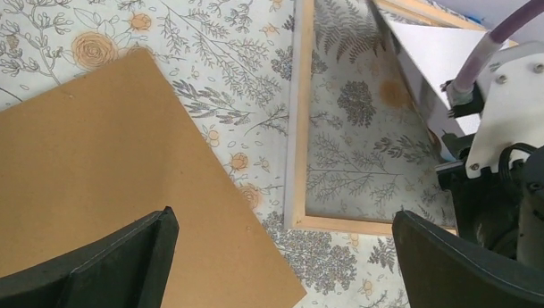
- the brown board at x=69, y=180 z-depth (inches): 13
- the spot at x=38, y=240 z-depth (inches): 13
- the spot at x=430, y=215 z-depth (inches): 20
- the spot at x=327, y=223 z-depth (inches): 16
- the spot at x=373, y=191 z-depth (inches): 19
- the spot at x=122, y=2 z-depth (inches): 16
